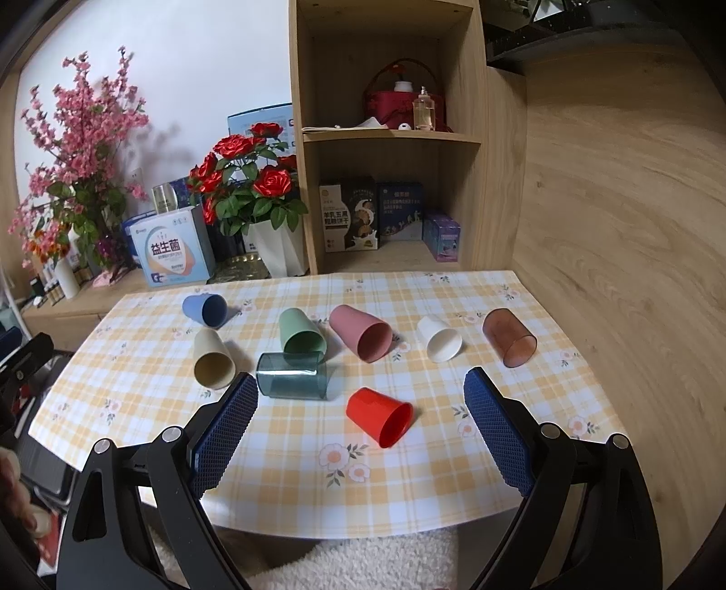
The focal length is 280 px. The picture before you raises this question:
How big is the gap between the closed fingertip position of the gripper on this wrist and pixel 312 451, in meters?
0.26

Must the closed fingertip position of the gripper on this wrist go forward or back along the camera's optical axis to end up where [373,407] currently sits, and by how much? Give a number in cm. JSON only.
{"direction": "forward", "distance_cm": 19.0}

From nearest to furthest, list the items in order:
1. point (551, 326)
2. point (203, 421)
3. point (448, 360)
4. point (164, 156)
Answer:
point (203, 421) < point (448, 360) < point (551, 326) < point (164, 156)

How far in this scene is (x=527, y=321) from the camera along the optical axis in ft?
1.72

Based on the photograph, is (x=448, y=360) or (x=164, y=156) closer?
(x=448, y=360)

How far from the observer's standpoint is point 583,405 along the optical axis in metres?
0.33

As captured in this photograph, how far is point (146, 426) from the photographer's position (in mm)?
328

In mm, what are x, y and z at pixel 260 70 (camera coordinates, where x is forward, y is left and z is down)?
(682, 339, -803)

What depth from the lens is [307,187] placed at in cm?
59.5

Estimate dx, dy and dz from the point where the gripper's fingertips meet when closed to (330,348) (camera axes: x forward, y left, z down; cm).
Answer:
(36.1, 5.1, 4.6)

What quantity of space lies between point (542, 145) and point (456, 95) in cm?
29.9

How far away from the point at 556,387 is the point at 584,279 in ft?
0.70

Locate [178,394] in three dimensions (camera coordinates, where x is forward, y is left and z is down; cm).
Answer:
(39.3, 31.1, 15.9)

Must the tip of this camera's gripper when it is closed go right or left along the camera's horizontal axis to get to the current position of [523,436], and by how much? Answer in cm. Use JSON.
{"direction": "right", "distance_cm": 4.9}

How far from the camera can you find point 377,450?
32.2cm

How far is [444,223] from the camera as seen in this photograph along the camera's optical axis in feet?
2.56

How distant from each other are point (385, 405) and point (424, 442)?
0.08m

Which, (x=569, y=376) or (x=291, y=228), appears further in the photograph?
(x=291, y=228)

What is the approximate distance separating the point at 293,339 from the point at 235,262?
0.56 meters

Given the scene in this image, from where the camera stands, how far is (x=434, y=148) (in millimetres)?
843

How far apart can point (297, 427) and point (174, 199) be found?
33.20 inches

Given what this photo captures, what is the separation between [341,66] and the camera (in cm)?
66.1

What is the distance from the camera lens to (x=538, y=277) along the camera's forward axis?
1.881 feet

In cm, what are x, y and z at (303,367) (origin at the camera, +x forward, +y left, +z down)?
(36.8, 7.4, 8.9)

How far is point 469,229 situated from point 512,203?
0.14 m

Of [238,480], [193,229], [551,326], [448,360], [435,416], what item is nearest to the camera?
[238,480]
